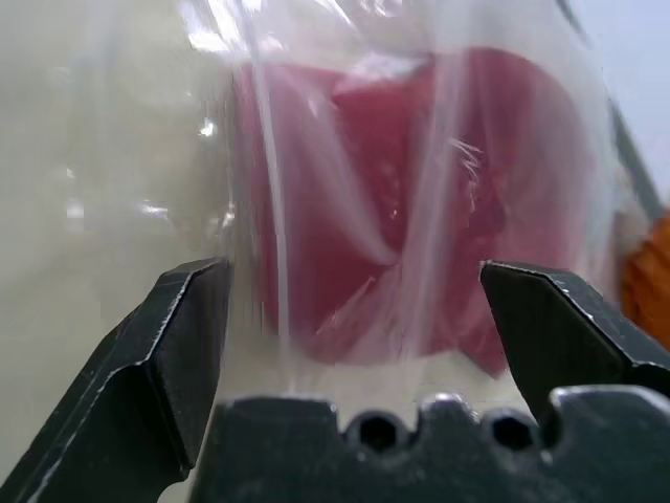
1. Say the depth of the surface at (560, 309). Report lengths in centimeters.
approx. 7.1 cm
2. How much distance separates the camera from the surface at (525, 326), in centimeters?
approx. 8.3 cm
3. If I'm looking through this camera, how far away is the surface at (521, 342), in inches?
approx. 3.3 in
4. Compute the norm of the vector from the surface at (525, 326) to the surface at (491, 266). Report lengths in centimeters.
approx. 1.9 cm
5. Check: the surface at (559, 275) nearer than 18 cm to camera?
yes
